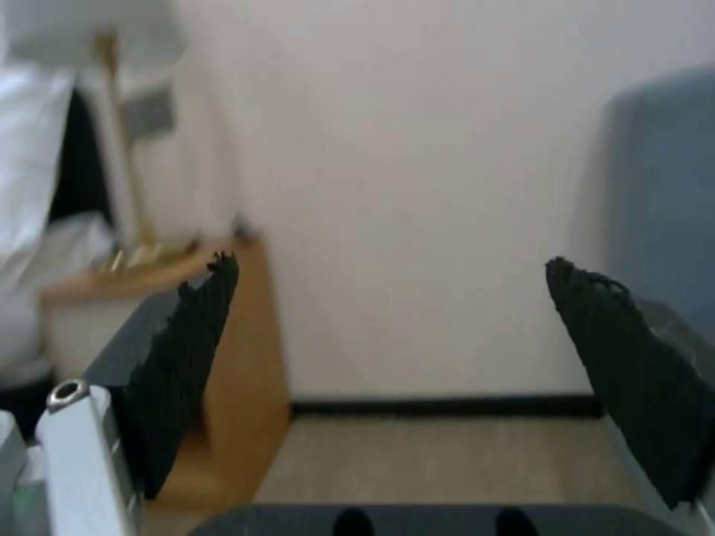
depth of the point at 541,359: 89.7cm
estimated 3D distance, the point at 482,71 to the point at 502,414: 64.2cm
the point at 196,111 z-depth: 99.0cm
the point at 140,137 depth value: 104.9cm
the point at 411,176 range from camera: 88.5cm
